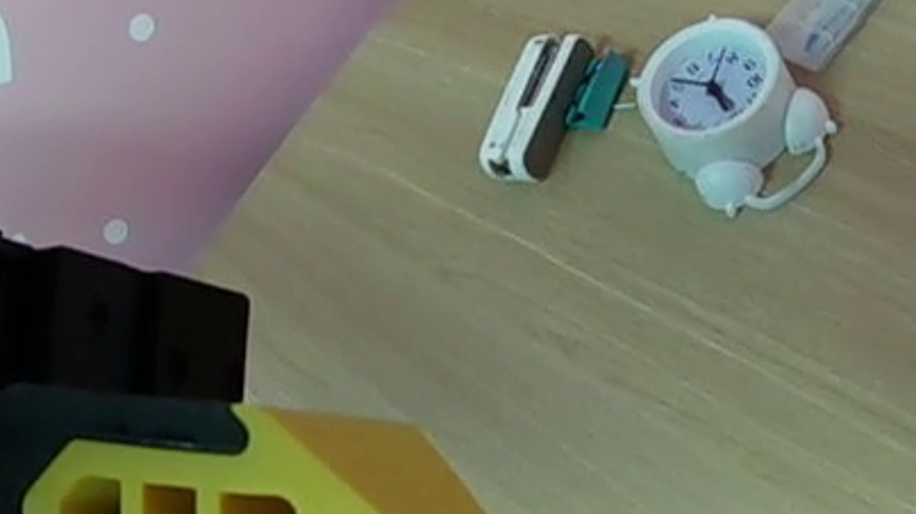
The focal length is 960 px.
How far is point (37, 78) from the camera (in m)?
0.676
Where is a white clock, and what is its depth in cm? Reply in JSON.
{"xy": [723, 108], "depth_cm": 52.4}
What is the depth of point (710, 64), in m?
0.535
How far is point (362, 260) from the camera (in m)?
0.644
